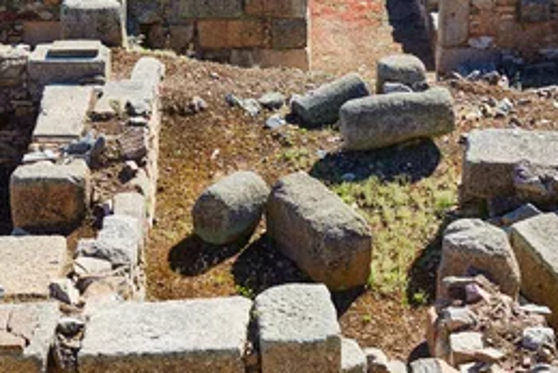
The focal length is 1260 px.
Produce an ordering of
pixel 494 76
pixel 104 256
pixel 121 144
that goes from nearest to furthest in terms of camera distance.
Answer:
pixel 104 256
pixel 121 144
pixel 494 76

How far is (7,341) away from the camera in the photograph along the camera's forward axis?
7.57 meters

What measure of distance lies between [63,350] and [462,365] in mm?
2515

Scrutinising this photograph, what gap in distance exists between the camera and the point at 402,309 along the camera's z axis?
977cm

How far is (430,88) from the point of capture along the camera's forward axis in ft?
39.3

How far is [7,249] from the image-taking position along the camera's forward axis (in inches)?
371

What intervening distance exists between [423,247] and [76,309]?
3174 mm

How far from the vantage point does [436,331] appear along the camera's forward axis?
8.79 metres

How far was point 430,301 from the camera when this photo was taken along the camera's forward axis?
387 inches

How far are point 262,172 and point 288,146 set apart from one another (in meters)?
0.54

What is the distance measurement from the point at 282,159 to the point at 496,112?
7.68 ft

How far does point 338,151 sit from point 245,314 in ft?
14.5

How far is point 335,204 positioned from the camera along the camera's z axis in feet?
33.1

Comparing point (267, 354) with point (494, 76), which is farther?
point (494, 76)

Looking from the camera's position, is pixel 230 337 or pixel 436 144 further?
pixel 436 144

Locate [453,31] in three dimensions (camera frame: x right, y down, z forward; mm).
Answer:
(2128, -1891, 15219)

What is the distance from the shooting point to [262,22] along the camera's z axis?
51.7 ft

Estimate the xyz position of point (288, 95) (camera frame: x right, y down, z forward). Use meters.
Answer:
(0.10, -0.94, 12.98)

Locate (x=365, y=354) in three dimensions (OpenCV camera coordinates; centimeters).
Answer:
(56, 107, 813)

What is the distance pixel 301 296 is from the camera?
25.6 ft

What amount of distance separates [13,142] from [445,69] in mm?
5667

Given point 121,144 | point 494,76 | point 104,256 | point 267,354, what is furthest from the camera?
point 494,76
